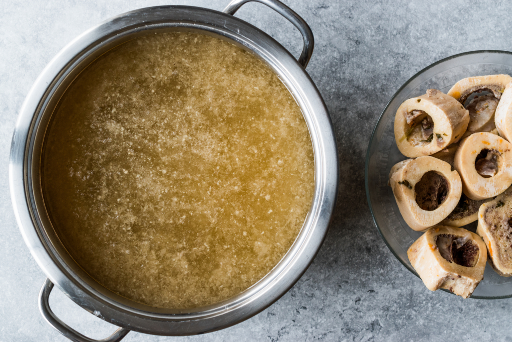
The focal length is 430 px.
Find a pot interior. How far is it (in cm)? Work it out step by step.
Location: (40, 142)
Opposite edges: (87, 292), (156, 26)
Size in the image = √((156 − 87)² + (292 − 26)²) = 275 px
Physical size ≈ 21.5 cm
Depth = focal length × physical size / size in the image = 430 × 21.5 / 275 = 33.6 cm
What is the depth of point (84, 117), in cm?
34.4
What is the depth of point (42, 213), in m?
0.34
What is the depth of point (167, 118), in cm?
34.1
